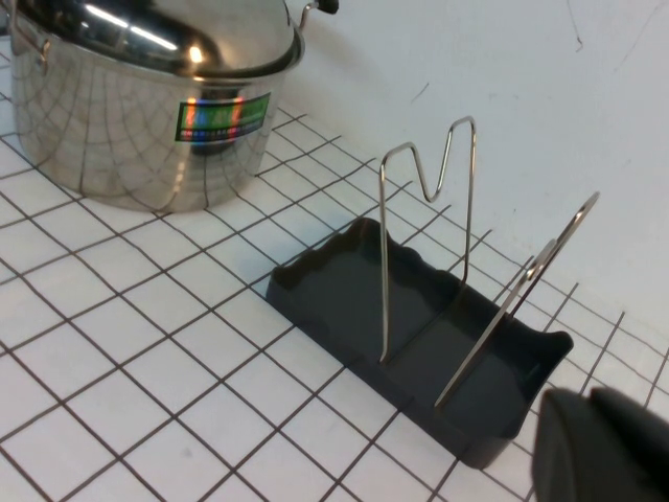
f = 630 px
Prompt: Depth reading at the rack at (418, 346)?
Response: The depth is 49.0 cm.

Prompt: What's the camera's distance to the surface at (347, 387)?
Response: Its depth is about 44.0 cm.

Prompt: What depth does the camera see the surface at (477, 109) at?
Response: I'd estimate 61.5 cm.

